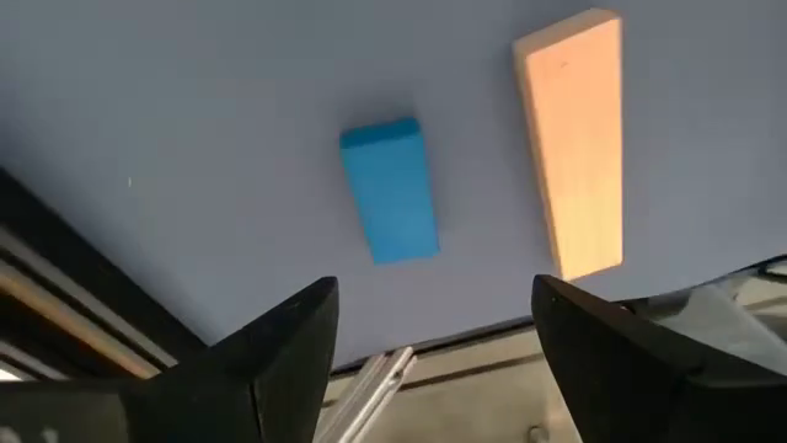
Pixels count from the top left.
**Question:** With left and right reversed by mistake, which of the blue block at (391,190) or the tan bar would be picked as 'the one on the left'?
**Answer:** the tan bar

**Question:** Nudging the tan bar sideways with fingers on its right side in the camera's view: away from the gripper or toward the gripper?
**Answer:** toward the gripper

